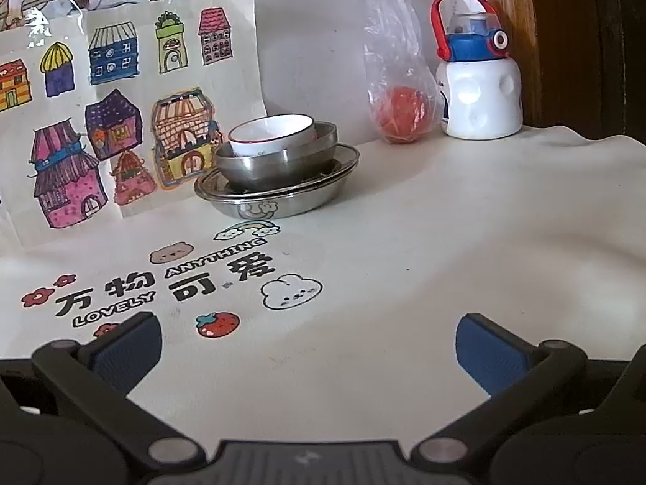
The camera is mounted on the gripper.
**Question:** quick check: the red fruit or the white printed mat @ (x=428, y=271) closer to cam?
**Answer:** the white printed mat

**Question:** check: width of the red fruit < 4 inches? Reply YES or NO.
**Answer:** YES

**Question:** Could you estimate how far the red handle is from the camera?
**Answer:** Somewhere near 20.6 inches.

